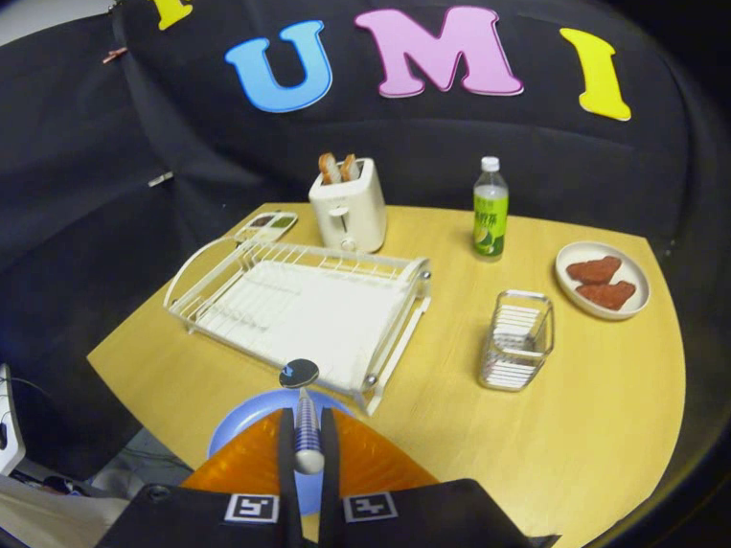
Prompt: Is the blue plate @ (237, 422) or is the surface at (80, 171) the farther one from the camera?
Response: The surface at (80, 171) is the more distant one.

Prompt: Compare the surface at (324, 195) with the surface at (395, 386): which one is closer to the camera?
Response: That's the surface at (395, 386).

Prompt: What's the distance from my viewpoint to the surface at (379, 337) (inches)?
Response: The surface at (379, 337) sits about 14.4 inches away.

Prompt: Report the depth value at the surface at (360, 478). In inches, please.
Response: Roughly 3.1 inches.

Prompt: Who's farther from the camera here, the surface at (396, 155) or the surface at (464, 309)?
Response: The surface at (396, 155), I'd say.

